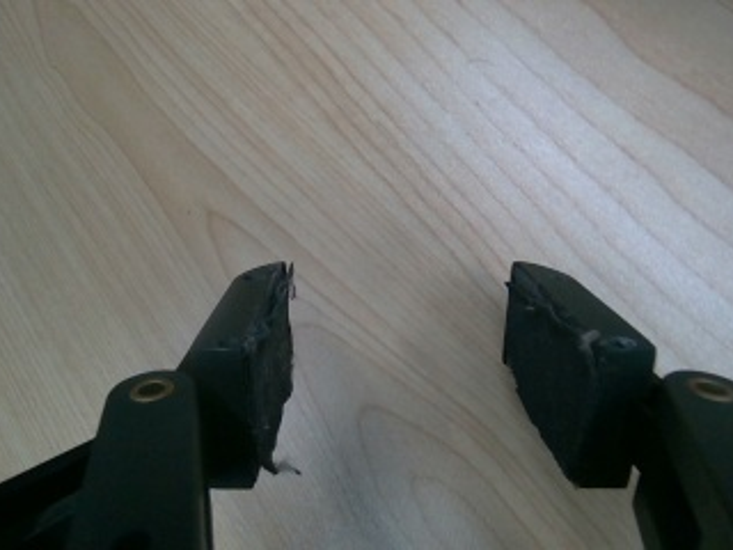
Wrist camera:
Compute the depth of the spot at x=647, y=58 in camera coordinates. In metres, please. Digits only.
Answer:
0.121
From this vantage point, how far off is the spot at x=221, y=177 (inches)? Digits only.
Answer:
6.1
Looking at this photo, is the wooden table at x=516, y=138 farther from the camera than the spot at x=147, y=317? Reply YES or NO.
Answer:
NO
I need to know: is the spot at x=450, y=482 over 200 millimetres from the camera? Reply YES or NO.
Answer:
NO
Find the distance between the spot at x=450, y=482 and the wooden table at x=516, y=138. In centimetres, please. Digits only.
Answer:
8.8
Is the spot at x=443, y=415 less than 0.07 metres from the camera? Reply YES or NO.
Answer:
NO
